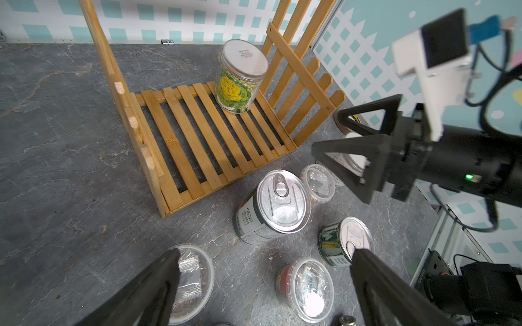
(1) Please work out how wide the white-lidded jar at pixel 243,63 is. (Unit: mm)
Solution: 76 mm.
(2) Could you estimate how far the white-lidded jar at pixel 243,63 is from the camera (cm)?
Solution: 31.0 cm.
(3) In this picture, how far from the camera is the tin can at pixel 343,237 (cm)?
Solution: 30.6 cm.
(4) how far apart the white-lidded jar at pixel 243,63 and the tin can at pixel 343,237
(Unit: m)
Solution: 0.321 m.
